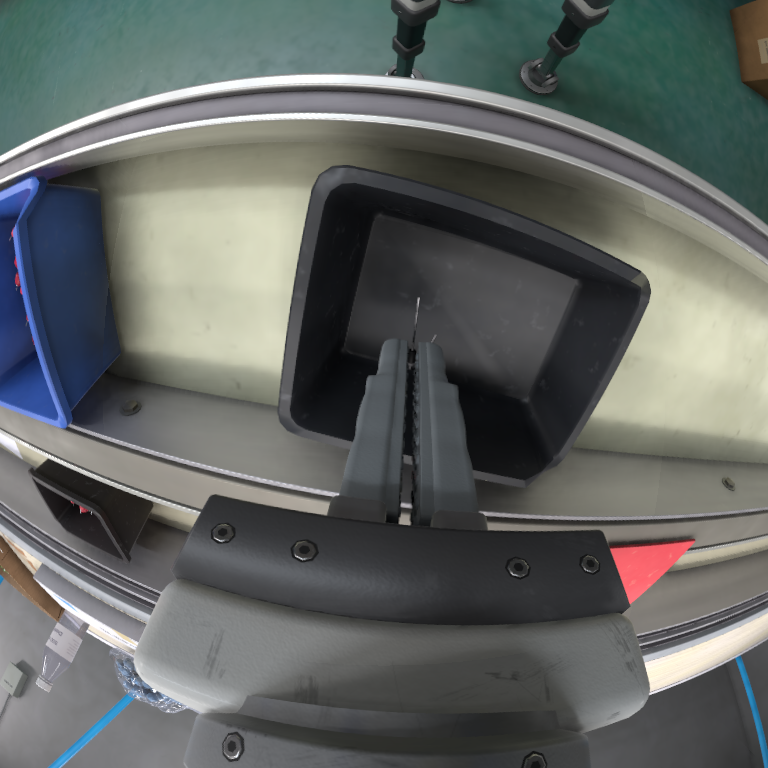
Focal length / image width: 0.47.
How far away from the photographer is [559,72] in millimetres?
563

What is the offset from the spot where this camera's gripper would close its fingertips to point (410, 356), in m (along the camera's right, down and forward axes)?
(-0.001, 0.000, -0.003)

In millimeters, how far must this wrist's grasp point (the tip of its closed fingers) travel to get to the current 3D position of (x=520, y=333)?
76

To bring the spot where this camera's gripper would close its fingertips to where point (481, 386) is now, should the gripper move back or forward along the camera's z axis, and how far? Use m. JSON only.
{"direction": "forward", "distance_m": 0.051}

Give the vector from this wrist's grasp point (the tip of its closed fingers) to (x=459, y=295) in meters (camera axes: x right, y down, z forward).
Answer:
(0.029, -0.036, 0.024)

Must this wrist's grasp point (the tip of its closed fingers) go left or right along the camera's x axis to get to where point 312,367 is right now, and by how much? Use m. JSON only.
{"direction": "left", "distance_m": 0.048}

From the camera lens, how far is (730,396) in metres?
0.20

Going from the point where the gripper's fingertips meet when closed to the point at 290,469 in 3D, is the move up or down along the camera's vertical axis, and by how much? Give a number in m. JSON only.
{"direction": "down", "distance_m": 0.061}

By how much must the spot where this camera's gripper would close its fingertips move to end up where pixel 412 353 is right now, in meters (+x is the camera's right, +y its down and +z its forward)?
(0.000, -0.001, -0.004)

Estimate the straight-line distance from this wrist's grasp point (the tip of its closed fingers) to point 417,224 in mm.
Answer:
71

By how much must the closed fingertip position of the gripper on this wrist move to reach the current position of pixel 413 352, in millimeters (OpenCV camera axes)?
(1, -2, -4)

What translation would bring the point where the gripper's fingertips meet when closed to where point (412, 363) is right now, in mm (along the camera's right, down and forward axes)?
(0, 3, 0)

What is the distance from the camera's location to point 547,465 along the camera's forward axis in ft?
0.61

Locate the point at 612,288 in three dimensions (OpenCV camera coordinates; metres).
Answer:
(0.117, -0.049, 0.153)

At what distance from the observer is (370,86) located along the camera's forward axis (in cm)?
9.4

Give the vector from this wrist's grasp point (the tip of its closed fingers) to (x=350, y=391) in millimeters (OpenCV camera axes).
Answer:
(-31, 17, 25)

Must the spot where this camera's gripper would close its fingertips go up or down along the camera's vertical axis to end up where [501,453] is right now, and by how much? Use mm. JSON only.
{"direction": "down", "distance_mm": 50}
